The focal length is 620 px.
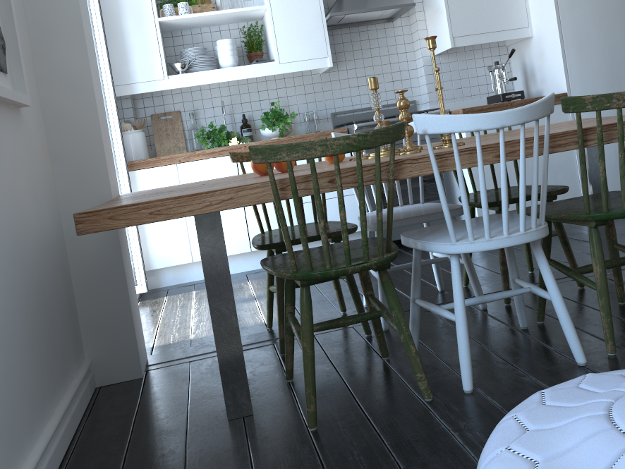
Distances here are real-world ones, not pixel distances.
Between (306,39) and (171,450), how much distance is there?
10.5 ft

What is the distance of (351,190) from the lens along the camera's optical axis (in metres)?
4.37

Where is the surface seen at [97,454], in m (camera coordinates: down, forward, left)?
(0.64, 1.91, 0.63)

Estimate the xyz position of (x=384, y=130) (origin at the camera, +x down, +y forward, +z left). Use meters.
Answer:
(-0.30, 1.74, -0.20)

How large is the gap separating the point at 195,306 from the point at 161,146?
1517mm

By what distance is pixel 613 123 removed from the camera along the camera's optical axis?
196 cm

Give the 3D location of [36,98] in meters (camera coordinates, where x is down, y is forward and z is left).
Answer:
(-0.50, 2.26, 1.03)

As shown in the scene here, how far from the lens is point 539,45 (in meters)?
4.41

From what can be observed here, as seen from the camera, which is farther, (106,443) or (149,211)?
(106,443)

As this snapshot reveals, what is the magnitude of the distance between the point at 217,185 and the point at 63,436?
914mm

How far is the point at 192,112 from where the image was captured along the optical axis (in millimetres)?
4540

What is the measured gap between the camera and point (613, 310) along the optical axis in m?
2.41

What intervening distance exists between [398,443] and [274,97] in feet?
11.3

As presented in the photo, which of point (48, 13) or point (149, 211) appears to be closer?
point (149, 211)

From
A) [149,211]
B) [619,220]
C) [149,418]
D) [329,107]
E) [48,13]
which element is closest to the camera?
[149,211]

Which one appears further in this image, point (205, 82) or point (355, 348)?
point (205, 82)

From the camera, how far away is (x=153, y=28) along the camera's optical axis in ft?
13.5

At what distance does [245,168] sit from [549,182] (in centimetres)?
209

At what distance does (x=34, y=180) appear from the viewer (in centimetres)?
209

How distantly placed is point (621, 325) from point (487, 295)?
1.75ft

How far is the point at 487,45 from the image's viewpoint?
4.80m

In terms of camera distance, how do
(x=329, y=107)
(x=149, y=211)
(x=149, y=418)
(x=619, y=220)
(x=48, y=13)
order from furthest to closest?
(x=329, y=107), (x=619, y=220), (x=48, y=13), (x=149, y=418), (x=149, y=211)

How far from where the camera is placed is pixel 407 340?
1897mm
